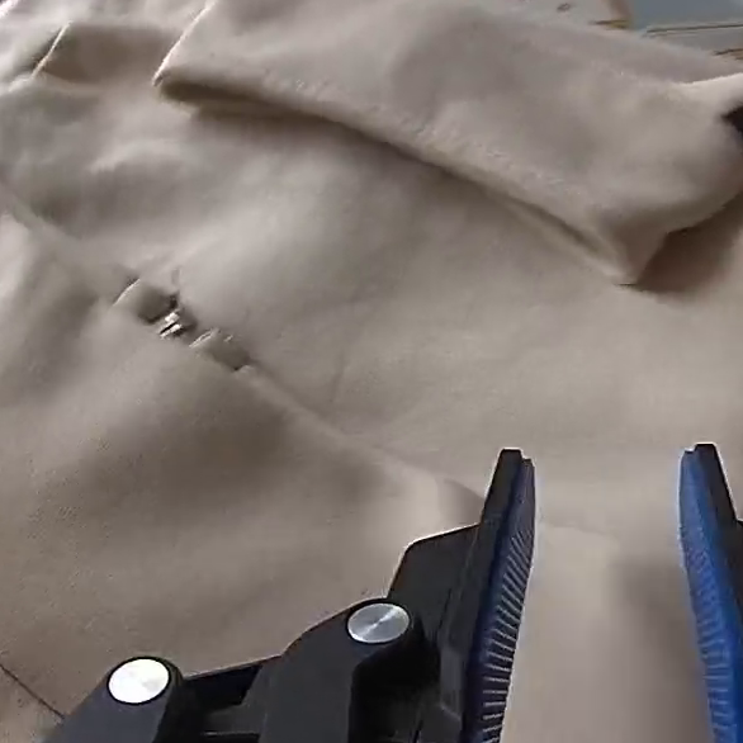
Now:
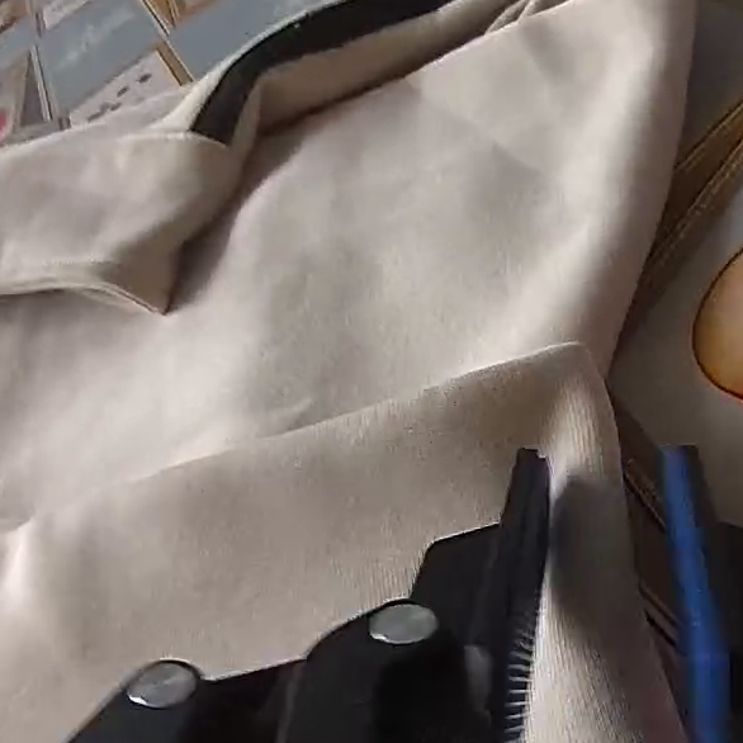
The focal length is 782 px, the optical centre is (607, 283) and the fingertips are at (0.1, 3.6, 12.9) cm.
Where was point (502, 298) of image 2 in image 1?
out of view
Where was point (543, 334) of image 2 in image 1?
out of view
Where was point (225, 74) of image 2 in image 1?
out of view
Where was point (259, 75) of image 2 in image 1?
out of view
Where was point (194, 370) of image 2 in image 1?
[672, 374]
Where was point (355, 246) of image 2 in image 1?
out of view
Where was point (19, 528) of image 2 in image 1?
[415, 465]
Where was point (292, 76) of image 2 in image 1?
out of view
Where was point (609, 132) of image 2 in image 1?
out of view
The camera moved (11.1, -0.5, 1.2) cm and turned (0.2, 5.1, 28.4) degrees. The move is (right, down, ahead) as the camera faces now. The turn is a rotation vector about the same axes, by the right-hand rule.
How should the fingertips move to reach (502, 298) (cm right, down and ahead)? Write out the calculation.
Match in image 1: out of view, so can't triangulate
Estimated depth ≈ 16.3 cm
Right of the camera = (x - centre x) × depth / focal length = (502 - 607) × 16.3 / 782 = -2.2 cm
Down from the camera = (y - centre y) × depth / focal length = (298 - 283) × 16.3 / 782 = 0.3 cm
Offset = (right, down, depth) - fingertips = (-2.2, 0.3, 16.3) - (0.1, 3.6, 12.9) = (-2.3, -3.3, 3.4) cm
Between the fingers? no
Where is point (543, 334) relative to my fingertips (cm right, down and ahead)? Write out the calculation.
Match in image 1: out of view, so can't triangulate
Estimated depth ≈ 15.4 cm
Right of the camera = (x - centre x) × depth / focal length = (543 - 607) × 15.4 / 782 = -1.3 cm
Down from the camera = (y - centre y) × depth / focal length = (334 - 283) × 15.4 / 782 = 1.0 cm
Offset = (right, down, depth) - fingertips = (-1.3, 1.0, 15.4) - (0.1, 3.6, 12.9) = (-1.4, -2.6, 2.5) cm
Between the fingers? no
